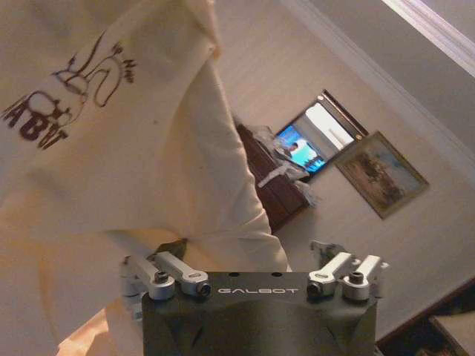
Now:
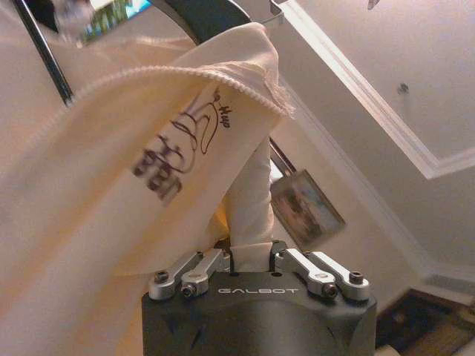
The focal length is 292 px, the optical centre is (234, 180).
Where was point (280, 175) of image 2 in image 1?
[351, 139]
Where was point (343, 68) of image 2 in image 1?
[415, 13]
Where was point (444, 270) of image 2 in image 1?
out of view
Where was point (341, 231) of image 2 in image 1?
[424, 193]
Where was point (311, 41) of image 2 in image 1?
out of view
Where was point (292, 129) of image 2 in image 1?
[361, 90]
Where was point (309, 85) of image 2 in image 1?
[376, 39]
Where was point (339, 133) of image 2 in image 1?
[415, 86]
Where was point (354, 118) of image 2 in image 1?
[432, 67]
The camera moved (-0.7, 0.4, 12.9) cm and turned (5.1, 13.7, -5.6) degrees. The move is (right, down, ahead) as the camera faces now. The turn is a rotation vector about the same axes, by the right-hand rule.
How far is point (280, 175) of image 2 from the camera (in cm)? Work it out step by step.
In image 1: (351, 139)
Lens distortion: small
With the camera's turn undone = (351, 139) rotated by (-5.1, -13.7, 5.6) degrees = (277, 175)
Disparity in x = 277 - 280 = -3 px, too small to triangulate
Depth by eye: about 349.1 cm
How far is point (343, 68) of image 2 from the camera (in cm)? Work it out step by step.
In image 1: (415, 13)
Lens distortion: small
With the camera's turn undone = (415, 13) rotated by (-5.1, -13.7, 5.6) degrees = (336, 74)
Disparity in x = 336 - 343 = -7 px, too small to triangulate
Depth by eye: about 263.7 cm
